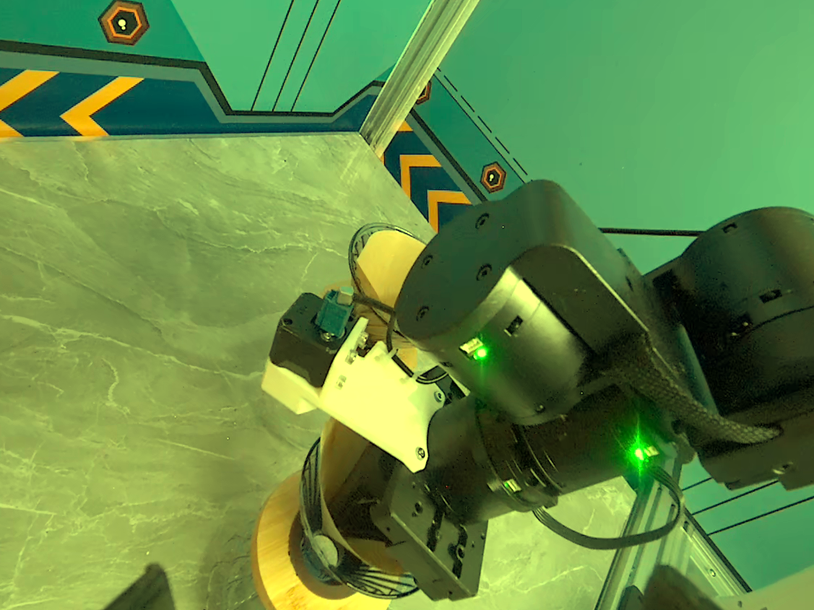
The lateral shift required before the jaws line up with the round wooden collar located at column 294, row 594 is 0.065 m left.
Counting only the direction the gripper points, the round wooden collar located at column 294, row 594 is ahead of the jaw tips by 0.124 m.
